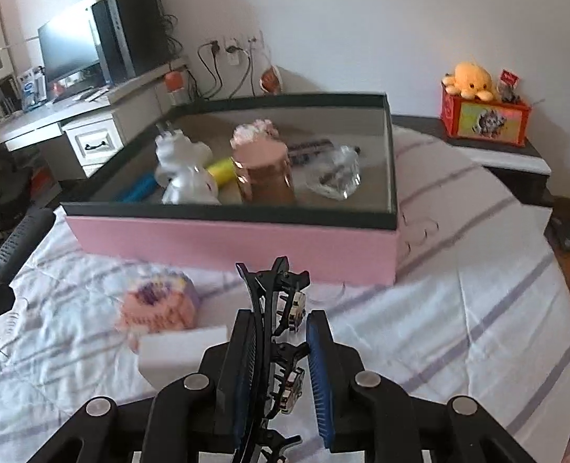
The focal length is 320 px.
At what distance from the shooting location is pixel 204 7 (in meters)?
1.093

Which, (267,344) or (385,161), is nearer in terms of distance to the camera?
(267,344)

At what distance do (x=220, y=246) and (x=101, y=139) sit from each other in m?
1.048

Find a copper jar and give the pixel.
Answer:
(262, 173)

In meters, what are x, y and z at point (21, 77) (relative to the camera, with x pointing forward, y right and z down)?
(1.448, -1.767, -1.057)

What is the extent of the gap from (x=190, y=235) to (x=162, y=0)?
4.698 feet

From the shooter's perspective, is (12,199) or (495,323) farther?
(12,199)

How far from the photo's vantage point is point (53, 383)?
0.162 meters

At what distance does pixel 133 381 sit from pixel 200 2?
1.423 meters

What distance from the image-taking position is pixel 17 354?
18.1cm

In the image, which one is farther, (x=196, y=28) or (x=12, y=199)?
(x=12, y=199)

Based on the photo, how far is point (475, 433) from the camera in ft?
0.166

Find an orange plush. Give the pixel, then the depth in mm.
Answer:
(468, 79), 889 mm

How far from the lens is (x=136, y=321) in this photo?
0.179 m

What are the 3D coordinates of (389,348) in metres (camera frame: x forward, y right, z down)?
(0.165, 0.059, 0.065)

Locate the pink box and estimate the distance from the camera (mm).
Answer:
[232,241], 209 mm

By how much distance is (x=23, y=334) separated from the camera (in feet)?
0.641

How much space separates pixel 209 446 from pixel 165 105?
131.3cm

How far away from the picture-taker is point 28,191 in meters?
1.417

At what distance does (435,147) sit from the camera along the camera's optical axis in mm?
333
